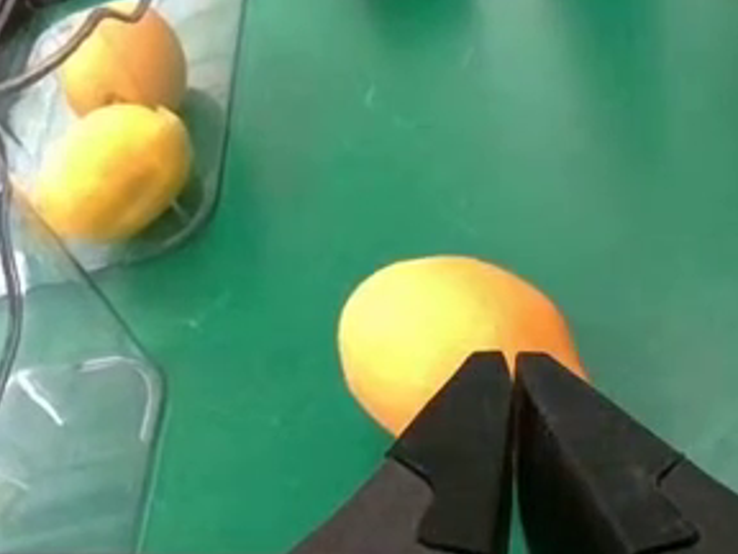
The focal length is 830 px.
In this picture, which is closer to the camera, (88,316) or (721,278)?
(721,278)

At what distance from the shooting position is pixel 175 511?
0.291 metres

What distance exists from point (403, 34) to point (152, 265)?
0.164m

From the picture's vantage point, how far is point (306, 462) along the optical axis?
28.2 cm

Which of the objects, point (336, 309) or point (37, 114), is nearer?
point (336, 309)

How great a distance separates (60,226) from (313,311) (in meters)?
0.122

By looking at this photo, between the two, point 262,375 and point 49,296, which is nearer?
point 262,375

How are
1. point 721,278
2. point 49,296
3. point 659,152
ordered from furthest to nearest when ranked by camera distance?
point 49,296 > point 659,152 > point 721,278

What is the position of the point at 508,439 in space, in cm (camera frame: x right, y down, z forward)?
(1.4, 1.6, 8.0)

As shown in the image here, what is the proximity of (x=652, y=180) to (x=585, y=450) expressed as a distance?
0.243 m

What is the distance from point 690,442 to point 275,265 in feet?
0.585

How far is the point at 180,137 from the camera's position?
37.2cm

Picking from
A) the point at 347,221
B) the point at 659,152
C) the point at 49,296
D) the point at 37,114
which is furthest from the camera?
the point at 37,114

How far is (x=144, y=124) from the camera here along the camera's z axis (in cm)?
36.2

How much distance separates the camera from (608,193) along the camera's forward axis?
301 millimetres

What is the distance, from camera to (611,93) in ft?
1.086

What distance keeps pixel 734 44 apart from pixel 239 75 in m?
0.245

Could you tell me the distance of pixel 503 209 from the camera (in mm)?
316

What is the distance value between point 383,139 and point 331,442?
5.68 inches

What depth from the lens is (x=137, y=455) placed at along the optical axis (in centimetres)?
31.1

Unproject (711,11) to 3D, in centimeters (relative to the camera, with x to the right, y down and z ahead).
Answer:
(14.6, -11.3, 33.8)

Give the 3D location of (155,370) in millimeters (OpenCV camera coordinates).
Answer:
(-83, 36, 333)

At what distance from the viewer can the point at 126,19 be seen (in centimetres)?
39.0
